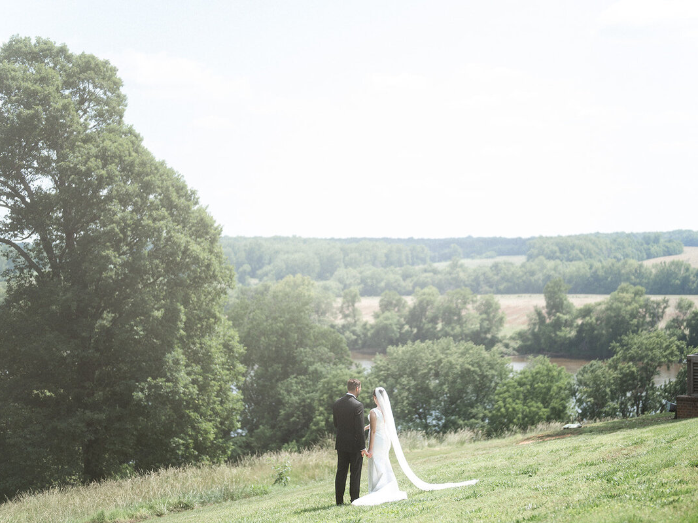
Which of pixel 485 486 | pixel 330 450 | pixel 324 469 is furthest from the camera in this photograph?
pixel 330 450

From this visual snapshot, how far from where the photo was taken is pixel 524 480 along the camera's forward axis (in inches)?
364

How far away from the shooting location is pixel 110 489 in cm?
1441

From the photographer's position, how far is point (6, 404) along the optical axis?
21388mm

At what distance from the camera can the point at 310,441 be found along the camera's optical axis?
38.4 m

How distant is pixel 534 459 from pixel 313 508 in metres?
4.71

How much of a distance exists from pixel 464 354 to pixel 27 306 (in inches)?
1451

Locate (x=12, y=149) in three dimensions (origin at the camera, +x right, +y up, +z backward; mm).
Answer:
(-11699, 3894, -21639)

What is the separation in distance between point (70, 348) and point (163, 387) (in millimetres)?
3442

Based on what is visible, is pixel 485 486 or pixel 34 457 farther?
pixel 34 457

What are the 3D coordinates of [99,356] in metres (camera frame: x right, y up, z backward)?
(-9.03, -3.44, -22.49)

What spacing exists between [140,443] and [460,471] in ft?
53.4

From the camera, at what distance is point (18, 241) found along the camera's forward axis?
23.2 m

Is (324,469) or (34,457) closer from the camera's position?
(324,469)

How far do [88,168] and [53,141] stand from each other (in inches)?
85.0

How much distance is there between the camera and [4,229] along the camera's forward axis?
73.9ft

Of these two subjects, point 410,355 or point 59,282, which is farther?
point 410,355

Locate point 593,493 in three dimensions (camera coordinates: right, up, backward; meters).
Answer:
(2.73, -2.59, -6.89)

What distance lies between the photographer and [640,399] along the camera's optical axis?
148ft

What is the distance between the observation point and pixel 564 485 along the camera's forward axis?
7.88m

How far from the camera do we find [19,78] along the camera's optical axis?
21.7 metres

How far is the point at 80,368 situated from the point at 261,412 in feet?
83.2

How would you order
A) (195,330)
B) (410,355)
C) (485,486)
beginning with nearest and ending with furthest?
(485,486), (195,330), (410,355)
